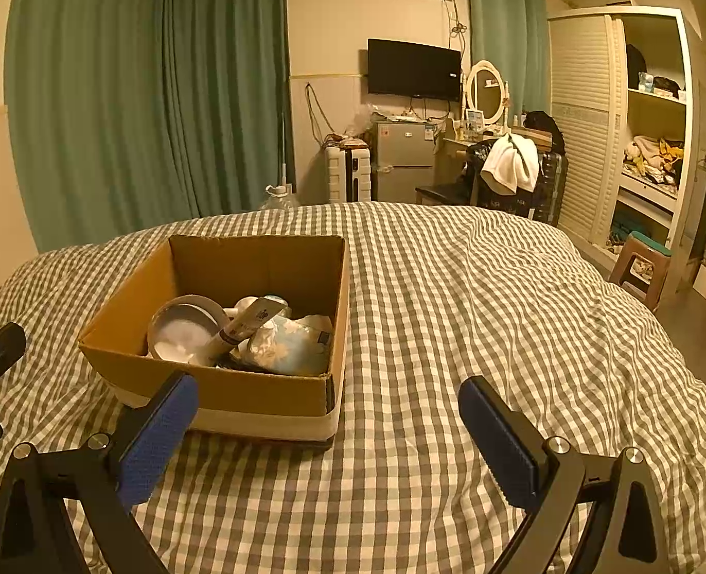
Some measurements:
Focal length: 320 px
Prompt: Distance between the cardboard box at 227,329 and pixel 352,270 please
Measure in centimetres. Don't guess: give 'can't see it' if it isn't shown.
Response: 24.5cm.

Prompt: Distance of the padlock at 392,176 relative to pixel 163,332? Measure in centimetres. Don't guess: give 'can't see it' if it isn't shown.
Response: can't see it

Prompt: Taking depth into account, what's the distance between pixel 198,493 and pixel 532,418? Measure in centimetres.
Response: 32.8cm.

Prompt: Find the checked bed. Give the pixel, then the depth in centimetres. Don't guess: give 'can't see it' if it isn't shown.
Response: 433,350, 35.2cm

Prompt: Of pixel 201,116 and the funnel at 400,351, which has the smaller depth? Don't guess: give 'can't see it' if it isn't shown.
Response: can't see it

